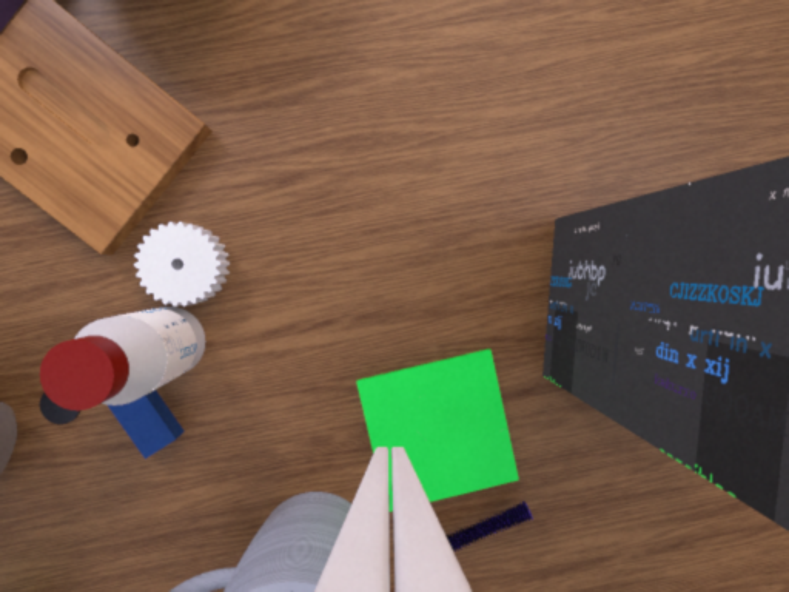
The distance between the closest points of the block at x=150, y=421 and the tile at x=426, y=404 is 11.0cm.
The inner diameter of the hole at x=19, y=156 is 1.0cm.
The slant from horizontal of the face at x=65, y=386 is 0 deg.
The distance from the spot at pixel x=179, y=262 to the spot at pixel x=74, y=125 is 9.6cm.
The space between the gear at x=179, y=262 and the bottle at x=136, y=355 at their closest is 0.4cm.
